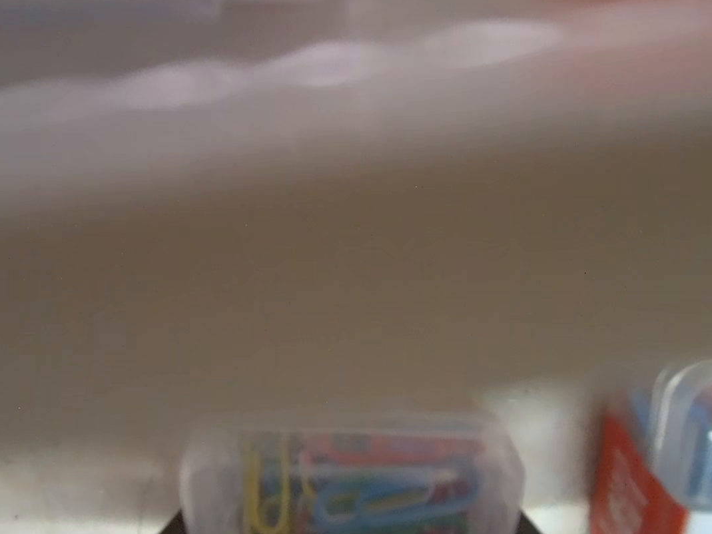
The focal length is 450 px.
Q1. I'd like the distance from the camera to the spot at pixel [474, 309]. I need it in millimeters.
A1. approximately 83 mm

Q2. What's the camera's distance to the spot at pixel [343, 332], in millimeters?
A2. approximately 83 mm

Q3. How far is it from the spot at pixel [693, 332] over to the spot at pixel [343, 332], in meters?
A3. approximately 0.066 m

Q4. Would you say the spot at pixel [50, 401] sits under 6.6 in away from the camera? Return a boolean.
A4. true

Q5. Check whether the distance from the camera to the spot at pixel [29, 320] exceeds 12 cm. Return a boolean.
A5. false

